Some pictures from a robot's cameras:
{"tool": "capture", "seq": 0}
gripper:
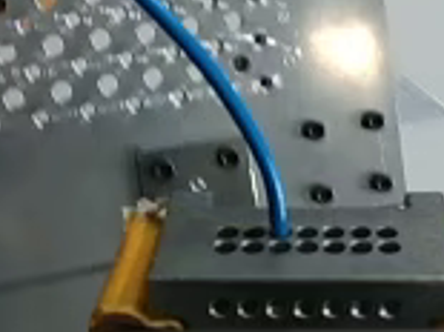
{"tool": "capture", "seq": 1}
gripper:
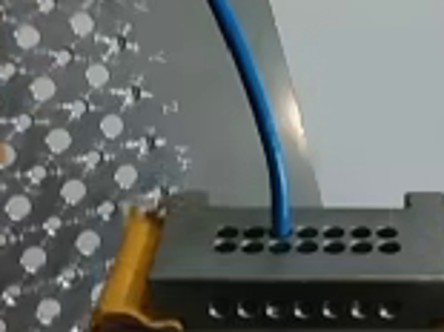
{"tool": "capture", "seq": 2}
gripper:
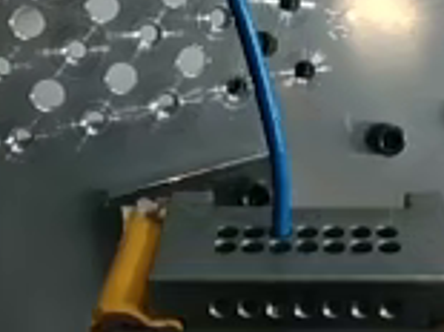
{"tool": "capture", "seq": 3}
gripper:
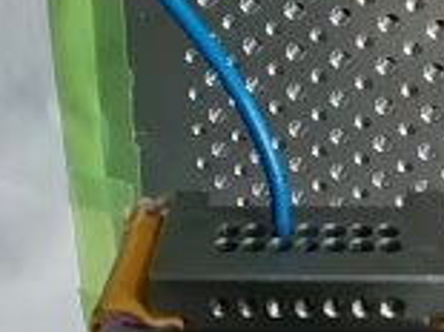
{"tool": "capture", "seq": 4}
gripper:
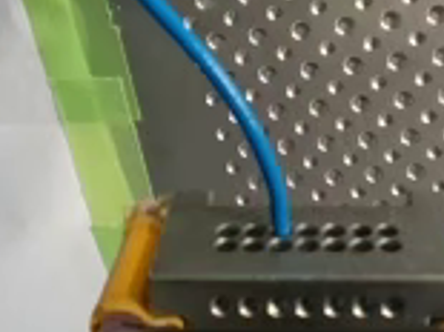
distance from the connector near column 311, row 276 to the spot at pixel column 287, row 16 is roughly 27.8 cm
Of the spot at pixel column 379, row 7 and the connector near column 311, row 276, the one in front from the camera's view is the connector near column 311, row 276.
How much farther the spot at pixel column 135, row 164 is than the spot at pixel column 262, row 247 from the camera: 32.8 cm.
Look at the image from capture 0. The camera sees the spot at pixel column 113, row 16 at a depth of 37.8 cm.
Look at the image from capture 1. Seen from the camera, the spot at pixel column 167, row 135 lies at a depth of 33.0 cm.
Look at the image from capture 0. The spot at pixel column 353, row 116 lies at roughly 40.2 cm from the camera.
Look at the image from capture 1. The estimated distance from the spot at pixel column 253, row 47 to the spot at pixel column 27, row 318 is 13.2 cm.
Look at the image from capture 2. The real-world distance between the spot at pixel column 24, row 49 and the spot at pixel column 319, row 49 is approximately 8.1 cm.
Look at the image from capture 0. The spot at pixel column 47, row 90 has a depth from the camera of 37.9 cm.
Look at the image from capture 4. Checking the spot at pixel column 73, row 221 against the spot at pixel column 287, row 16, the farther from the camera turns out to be the spot at pixel column 73, row 221.
